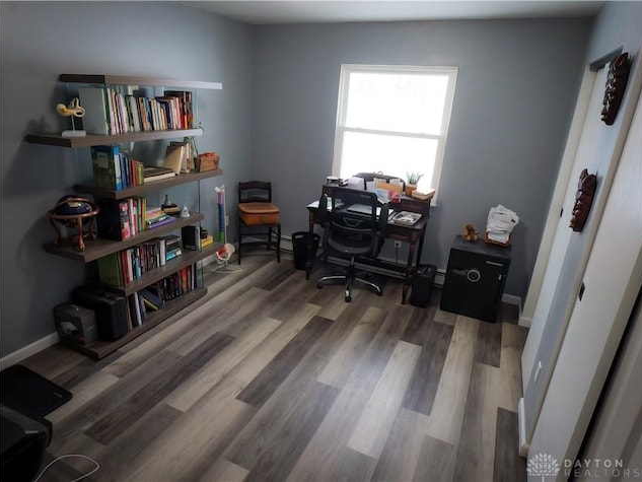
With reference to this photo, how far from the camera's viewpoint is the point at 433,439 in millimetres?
2068

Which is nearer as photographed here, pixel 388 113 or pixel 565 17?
pixel 565 17

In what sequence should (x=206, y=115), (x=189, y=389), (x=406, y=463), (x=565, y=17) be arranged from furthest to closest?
(x=206, y=115)
(x=565, y=17)
(x=189, y=389)
(x=406, y=463)

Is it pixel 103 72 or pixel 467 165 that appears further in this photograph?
pixel 467 165

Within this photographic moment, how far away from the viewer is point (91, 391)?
2.24m

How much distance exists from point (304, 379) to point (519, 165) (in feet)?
8.24

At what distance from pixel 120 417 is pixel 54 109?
181 centimetres

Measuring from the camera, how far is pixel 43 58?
2.24m

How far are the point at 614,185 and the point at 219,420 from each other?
2.12m

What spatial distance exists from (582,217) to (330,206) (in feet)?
7.44

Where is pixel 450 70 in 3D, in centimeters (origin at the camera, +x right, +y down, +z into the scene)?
(112, -147, 341)

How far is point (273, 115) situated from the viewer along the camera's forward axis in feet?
13.8

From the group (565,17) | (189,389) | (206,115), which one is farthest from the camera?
(206,115)

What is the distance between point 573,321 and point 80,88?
2.87 metres

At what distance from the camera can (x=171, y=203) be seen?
10.7ft

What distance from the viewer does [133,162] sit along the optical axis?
8.37ft

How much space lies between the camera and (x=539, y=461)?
170cm

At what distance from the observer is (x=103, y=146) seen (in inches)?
96.2

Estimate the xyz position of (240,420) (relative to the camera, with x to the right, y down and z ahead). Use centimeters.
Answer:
(-43, 96, 212)

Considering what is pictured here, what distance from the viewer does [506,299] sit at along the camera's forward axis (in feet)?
12.0

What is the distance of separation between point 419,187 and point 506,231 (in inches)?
34.4

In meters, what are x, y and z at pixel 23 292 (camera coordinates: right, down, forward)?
(-1.81, 0.31, 2.40)

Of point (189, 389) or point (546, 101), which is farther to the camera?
point (546, 101)
